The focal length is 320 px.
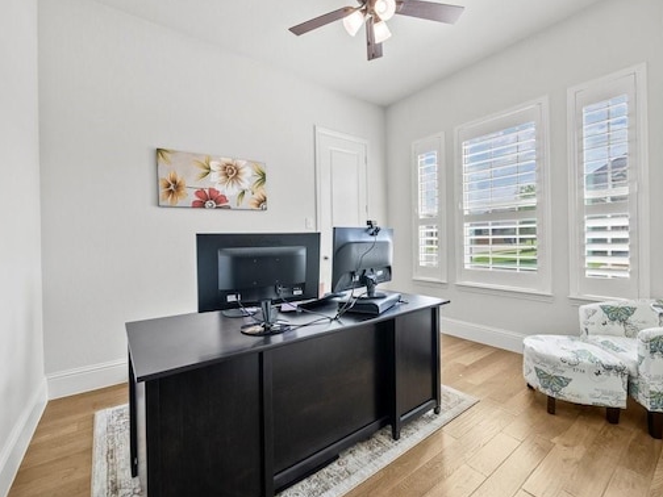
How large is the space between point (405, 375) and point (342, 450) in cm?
54

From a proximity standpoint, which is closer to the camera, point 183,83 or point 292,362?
point 292,362

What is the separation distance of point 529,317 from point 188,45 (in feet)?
13.4

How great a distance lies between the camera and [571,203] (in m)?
2.70

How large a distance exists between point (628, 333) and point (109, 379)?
3966 millimetres

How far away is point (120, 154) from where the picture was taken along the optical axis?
2644 mm

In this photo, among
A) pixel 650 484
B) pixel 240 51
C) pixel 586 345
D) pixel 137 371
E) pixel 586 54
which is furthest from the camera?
pixel 240 51

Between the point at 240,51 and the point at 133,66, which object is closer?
the point at 133,66

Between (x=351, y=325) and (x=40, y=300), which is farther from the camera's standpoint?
(x=40, y=300)

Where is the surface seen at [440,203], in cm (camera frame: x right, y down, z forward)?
(130, -54, 379)

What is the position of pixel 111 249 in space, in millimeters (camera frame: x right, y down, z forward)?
(-1792, 4, 2622)

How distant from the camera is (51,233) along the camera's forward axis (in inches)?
94.2

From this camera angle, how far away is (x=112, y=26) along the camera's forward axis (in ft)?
8.56

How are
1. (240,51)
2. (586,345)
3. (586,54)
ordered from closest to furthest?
(586,345), (586,54), (240,51)

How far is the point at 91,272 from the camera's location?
100 inches

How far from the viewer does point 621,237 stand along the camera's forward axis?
8.11ft

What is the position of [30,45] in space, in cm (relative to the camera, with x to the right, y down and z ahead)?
(-204, -138, 218)

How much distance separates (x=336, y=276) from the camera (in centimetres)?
178

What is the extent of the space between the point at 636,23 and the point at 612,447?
9.68 ft

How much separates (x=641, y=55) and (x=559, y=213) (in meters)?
1.26

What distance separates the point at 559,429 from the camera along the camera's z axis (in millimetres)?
1920

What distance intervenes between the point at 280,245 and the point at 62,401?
2.24 meters

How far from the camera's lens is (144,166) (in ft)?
9.02
